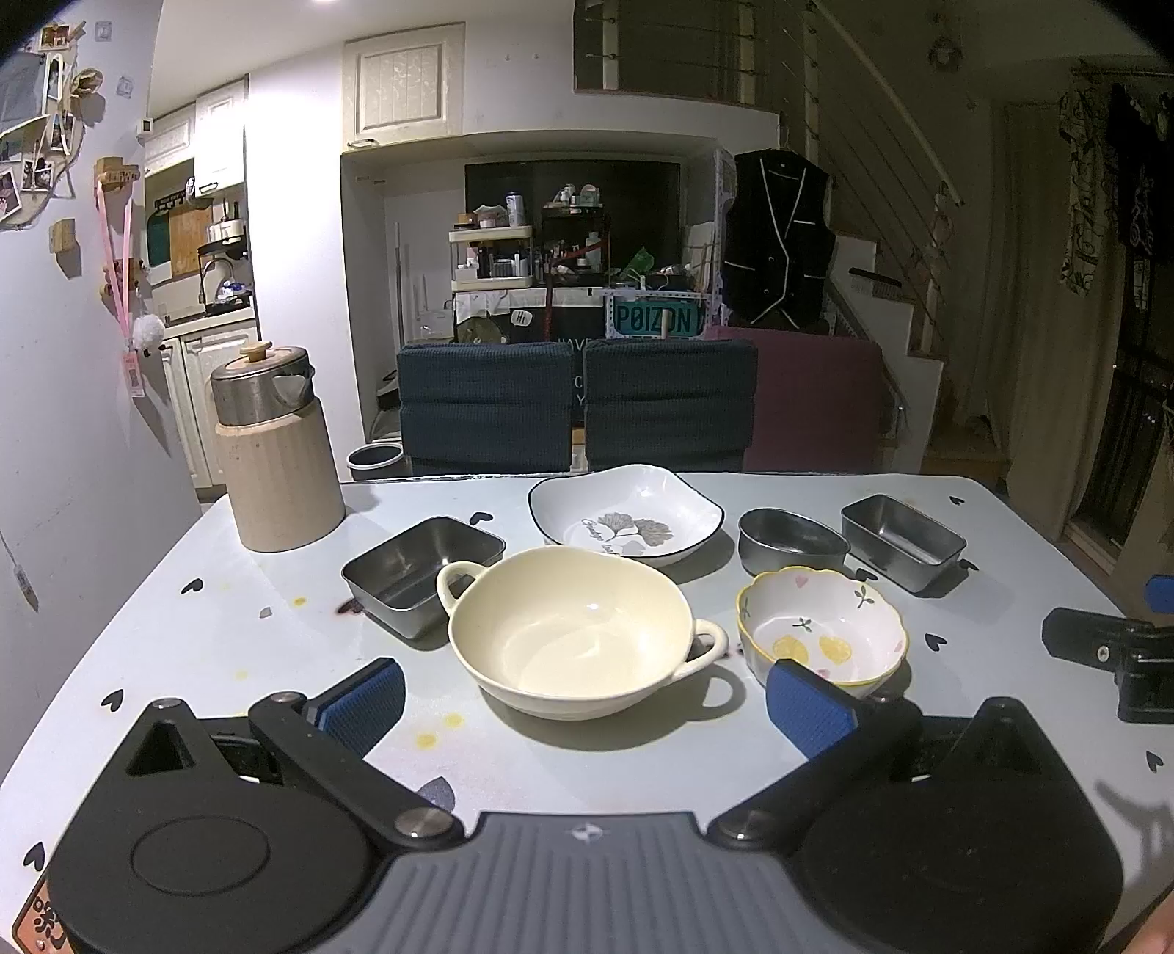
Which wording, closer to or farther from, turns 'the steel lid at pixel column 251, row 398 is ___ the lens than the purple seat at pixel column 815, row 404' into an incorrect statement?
Farther from.

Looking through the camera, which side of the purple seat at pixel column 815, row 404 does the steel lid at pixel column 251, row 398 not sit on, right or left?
Right.

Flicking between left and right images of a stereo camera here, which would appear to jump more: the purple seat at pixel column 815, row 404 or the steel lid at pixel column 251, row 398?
The steel lid.

